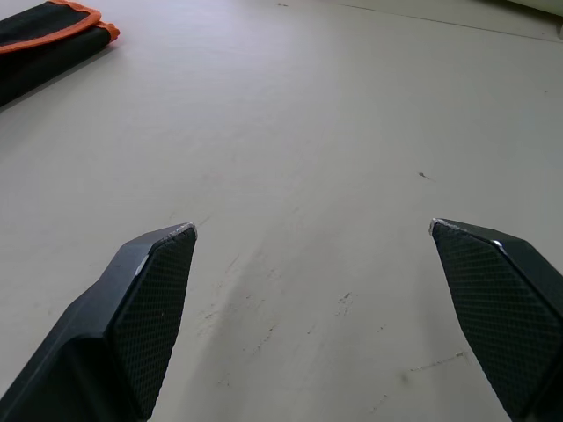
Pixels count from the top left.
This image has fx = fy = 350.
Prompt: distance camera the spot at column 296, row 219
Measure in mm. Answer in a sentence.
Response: It's roughly 145 millimeters from the lens.

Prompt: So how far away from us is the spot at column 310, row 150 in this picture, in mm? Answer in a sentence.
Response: That's 168 millimeters.

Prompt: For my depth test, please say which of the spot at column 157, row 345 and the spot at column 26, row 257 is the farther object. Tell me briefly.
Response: Looks like the spot at column 26, row 257.

